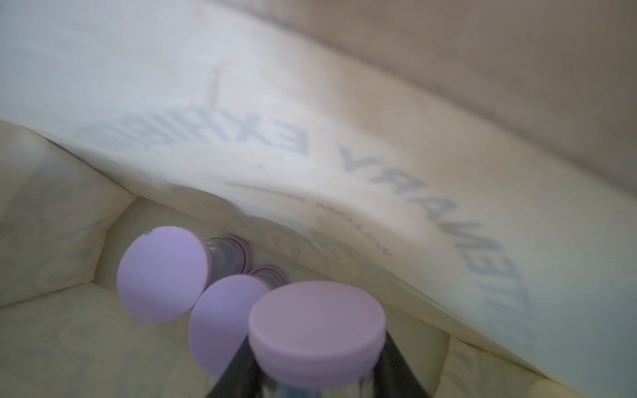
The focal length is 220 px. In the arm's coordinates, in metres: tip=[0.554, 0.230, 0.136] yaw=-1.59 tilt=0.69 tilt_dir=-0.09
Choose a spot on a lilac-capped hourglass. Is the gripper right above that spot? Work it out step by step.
Lilac-capped hourglass: pixel (316, 317)
Where the gripper would land: (318, 325)
Offset right in the image ≈ -0.003 m
Offset up in the image ≈ 0.010 m
Image right, in the arm's axes = (cos(yaw), sin(yaw)) = (cos(-1.59), sin(-1.59)) = (-0.019, -1.000)
Image up, in the arm's axes = (-sin(yaw), cos(yaw)) = (1.000, -0.019)
Move = offset right × image right + offset up × image up = -0.003 × (-0.019, -1.000) + 0.010 × (1.000, -0.019) = (0.010, 0.003) m
New position = tip + move = (0.554, 0.230) + (0.010, 0.003) = (0.564, 0.233) m
Distance to move = √(0.010² + 0.003²) = 0.010 m
Lined up (within 0.02 m)? 0.010 < 0.02, so yes
